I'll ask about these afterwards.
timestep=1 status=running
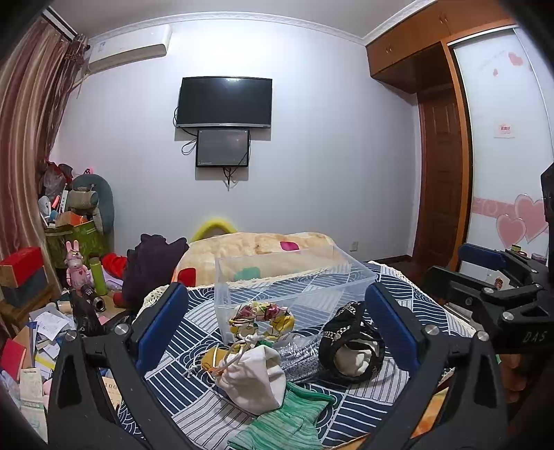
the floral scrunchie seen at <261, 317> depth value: 0.25 m
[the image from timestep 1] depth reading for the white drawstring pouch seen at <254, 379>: 0.15 m
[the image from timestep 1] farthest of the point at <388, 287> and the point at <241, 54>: the point at <241, 54>
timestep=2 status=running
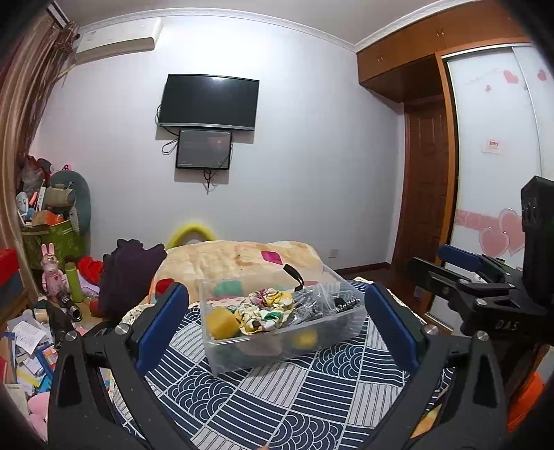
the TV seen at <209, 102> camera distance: 1.31 m
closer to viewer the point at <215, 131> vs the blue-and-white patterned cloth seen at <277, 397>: the blue-and-white patterned cloth seen at <277, 397>
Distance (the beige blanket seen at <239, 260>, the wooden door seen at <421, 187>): 2.04 m
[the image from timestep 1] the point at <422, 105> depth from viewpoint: 1.72 m
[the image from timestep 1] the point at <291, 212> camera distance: 1.77 m
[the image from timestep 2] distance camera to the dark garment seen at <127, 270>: 0.61 m
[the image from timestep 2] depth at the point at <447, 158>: 1.50 m
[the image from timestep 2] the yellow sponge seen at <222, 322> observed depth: 0.25 m
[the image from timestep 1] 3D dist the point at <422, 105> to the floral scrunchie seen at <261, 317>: 2.68 m
